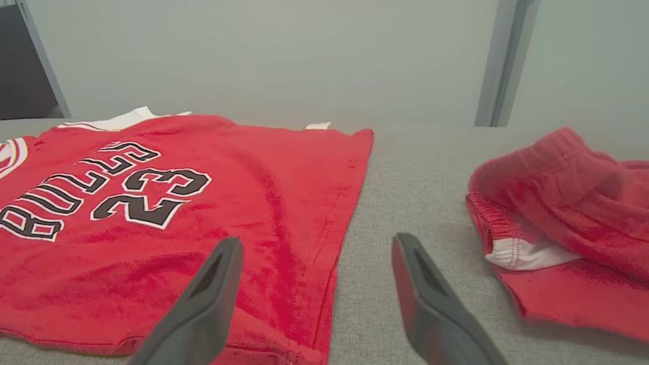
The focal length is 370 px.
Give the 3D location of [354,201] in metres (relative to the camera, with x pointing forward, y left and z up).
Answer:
(0.301, -0.024, -0.016)

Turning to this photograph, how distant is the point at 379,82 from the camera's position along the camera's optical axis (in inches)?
31.68

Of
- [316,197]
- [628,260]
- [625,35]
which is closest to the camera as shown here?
[628,260]

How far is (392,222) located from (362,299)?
8.0 centimetres

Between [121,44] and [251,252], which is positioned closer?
[251,252]

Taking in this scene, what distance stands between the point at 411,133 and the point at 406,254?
0.346m

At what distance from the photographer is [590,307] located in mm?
199

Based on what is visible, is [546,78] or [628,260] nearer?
[628,260]

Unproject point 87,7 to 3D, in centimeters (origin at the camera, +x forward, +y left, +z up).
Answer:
(81.0, 51.3, 37.7)

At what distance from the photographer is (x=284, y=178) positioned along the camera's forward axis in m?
0.328

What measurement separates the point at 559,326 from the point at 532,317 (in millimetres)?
27

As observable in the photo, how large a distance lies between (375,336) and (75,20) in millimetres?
962

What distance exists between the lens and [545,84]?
2.511 ft

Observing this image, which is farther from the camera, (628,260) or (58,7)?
(58,7)

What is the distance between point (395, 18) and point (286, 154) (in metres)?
0.500

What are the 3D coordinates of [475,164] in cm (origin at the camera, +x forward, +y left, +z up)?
(35.5, -14.1, 1.7)

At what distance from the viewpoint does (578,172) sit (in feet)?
0.739

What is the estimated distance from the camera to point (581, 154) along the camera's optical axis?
224 mm

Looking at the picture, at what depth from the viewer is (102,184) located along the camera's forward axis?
1.092ft

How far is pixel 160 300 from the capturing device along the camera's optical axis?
220 millimetres

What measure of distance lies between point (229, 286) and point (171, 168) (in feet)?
0.970

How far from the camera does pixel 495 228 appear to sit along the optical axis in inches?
9.29

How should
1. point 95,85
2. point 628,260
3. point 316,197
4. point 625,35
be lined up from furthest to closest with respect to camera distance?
1. point 95,85
2. point 625,35
3. point 316,197
4. point 628,260
